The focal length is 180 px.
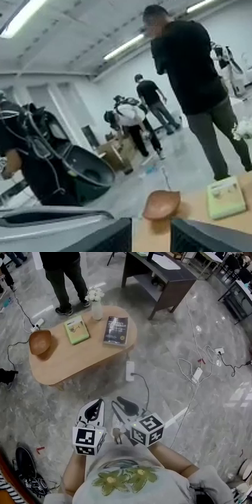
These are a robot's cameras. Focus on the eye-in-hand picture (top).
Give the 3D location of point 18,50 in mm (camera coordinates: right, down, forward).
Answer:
(-1894, -1317, 2829)

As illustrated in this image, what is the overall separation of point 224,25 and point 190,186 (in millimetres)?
4549

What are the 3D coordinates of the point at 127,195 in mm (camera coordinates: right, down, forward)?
(15, 1027, 2534)

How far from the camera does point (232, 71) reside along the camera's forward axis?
4069 mm

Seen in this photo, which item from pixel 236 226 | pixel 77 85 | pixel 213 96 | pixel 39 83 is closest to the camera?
pixel 236 226

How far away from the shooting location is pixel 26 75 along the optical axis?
3.493m

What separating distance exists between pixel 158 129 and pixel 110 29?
8.752 ft

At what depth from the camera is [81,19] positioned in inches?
108.88

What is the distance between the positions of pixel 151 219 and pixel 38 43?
128.01 inches

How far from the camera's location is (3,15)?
6.265 ft

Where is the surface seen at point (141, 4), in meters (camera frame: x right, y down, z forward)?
(0.255, -2.516, 3.306)

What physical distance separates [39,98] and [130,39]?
2.476 metres

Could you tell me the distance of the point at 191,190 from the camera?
1760 millimetres

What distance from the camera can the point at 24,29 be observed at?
2.416 metres

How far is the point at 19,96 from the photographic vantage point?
10.462ft

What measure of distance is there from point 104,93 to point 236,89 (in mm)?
3669

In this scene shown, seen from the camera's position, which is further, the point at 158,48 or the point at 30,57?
the point at 30,57

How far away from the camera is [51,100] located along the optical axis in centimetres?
404.3

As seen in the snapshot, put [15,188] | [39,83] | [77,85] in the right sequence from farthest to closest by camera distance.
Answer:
[77,85]
[39,83]
[15,188]

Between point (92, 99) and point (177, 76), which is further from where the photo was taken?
point (92, 99)

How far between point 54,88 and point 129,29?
7.444 ft

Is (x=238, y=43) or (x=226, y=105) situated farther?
(x=238, y=43)

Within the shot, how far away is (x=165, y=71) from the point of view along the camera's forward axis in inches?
49.24
